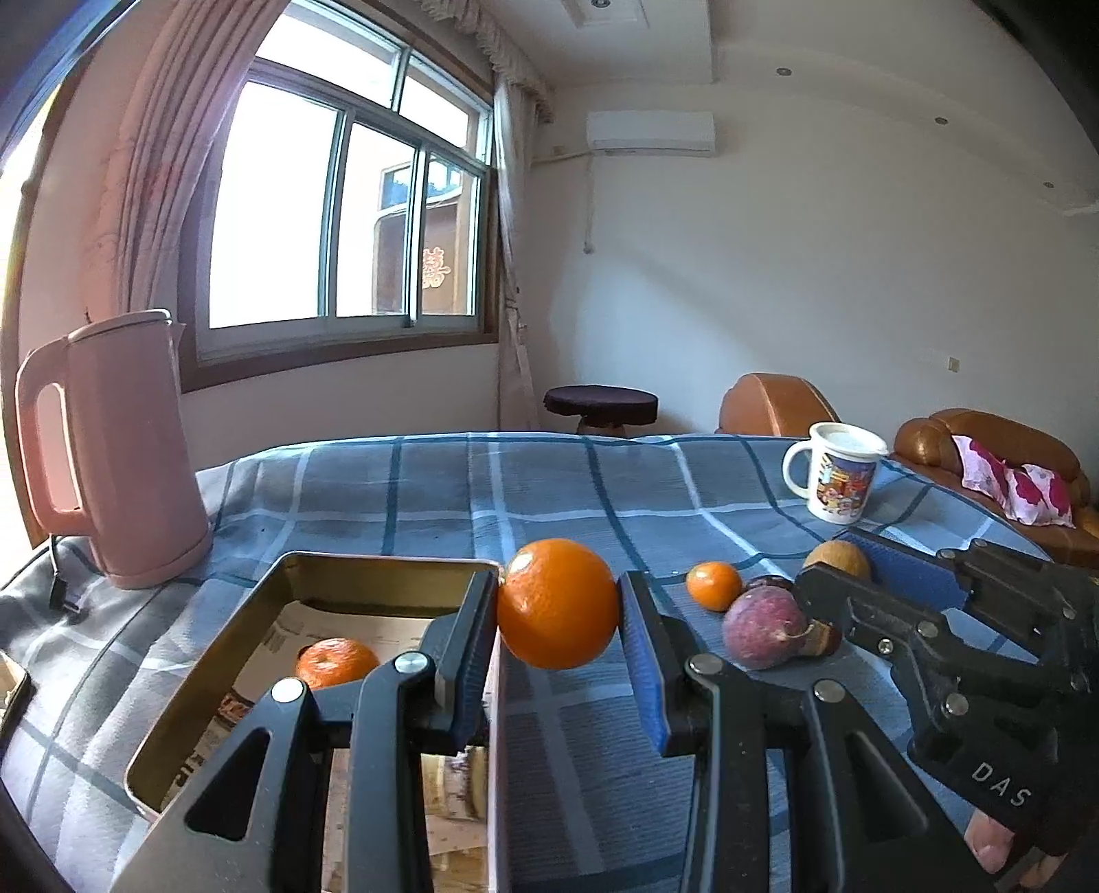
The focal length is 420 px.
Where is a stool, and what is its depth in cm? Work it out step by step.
Location: (604, 407)
Edges: (544, 405), (656, 415)
Span in the image = sqrt((656 - 544)^2 + (415 - 405)^2) = 112 px
Actual span ≈ 59.0 cm
Distance from the camera = focal length * actual span / span in the image = 420 * 59.0 / 112 = 221.2 cm
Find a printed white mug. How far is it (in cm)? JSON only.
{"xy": [845, 457], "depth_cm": 37.3}
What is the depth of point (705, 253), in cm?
216.8
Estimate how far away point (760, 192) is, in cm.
190.9
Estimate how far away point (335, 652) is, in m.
0.171
